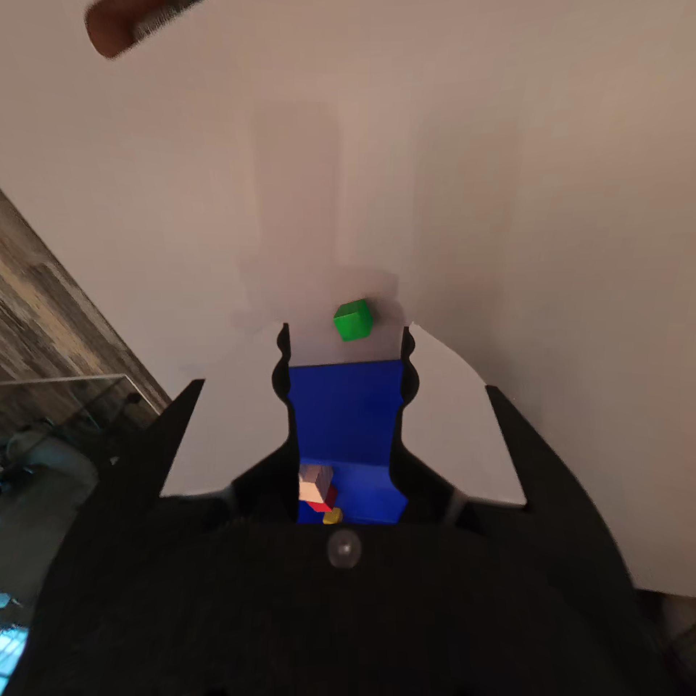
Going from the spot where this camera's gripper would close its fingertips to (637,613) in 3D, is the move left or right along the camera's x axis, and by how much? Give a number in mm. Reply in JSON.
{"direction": "right", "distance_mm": 47}

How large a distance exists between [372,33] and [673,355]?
0.797 feet

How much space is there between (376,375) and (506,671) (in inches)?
7.23

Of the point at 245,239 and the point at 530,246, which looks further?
the point at 245,239

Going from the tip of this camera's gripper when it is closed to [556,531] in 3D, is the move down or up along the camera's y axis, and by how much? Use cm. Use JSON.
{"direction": "down", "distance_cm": 4.5}

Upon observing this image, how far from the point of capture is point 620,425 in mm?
217

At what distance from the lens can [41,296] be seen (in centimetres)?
147.7

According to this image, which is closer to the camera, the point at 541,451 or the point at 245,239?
the point at 541,451

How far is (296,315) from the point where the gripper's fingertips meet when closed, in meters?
0.097

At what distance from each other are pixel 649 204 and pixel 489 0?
116mm

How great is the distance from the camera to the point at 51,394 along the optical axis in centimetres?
203.3

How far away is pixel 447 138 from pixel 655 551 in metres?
0.427

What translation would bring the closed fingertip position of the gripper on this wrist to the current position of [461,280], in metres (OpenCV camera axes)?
(0.072, -0.033, 0.041)

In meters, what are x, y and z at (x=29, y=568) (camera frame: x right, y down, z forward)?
(-1.744, 1.209, 1.601)

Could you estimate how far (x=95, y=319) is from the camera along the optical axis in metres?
1.487

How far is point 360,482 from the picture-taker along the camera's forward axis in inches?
13.60

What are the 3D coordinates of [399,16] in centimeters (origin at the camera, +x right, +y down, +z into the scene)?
(2.2, -14.3, 12.6)

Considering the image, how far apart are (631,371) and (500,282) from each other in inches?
4.28

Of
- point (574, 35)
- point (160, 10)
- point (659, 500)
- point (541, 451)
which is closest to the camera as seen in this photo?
point (541, 451)

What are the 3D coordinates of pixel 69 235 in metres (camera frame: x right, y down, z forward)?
(-0.226, -0.091, 0.236)

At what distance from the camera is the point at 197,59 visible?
5.98 inches

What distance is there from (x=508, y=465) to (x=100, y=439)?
235.3cm

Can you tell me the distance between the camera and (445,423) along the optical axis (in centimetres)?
7.8

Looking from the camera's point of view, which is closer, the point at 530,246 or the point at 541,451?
the point at 541,451

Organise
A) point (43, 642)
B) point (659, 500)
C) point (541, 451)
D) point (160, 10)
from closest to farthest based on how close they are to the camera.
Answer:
point (43, 642), point (541, 451), point (160, 10), point (659, 500)

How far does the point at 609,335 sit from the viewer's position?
0.181m

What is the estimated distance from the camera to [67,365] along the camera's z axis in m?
1.788
